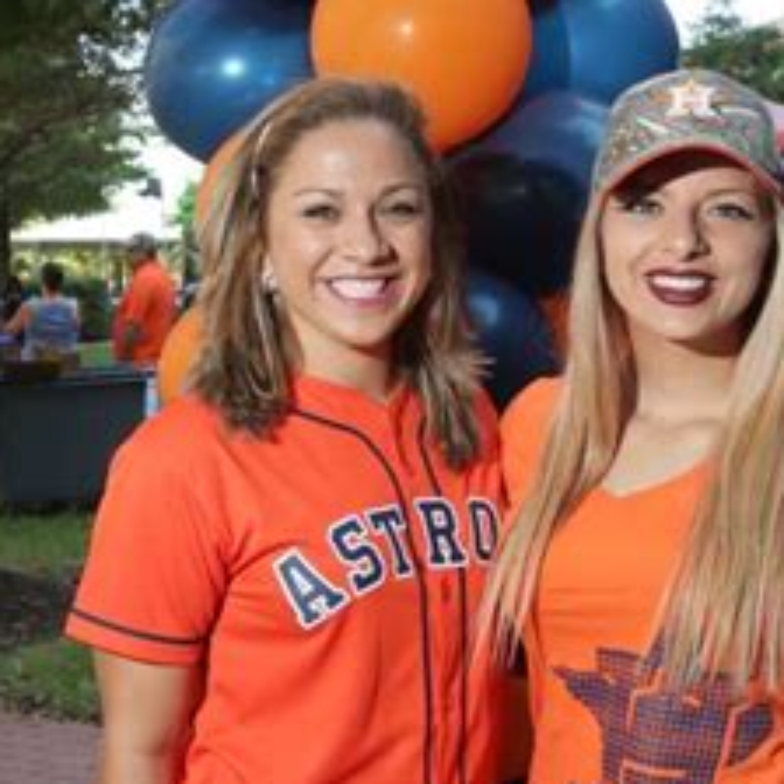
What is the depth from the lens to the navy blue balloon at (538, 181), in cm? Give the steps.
Edges: (571, 92), (522, 290)
True span across the view ≈ 30.4 cm
Span in pixels = √((571 − 522)² + (290 − 92)²) = 204 px
Focal length ≈ 1760 px
Depth = focal length × true span ÷ span in pixels = 1760 × 30.4 ÷ 204 = 262.3 cm
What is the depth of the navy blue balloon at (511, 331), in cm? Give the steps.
Edges: (470, 269), (504, 407)
True span across the view ≈ 21.0 cm
Span in pixels = √((504 − 470)² + (407 − 269)²) = 142 px
Depth = focal length × true span ÷ span in pixels = 1760 × 21.0 ÷ 142 = 260.3 cm
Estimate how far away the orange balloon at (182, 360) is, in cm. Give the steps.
Edges: (197, 304), (163, 405)
True span across the view ≈ 15.3 cm
Span in pixels = √((197 − 163)² + (405 − 304)²) = 107 px
Depth = focal length × true span ÷ span in pixels = 1760 × 15.3 ÷ 107 = 251.7 cm
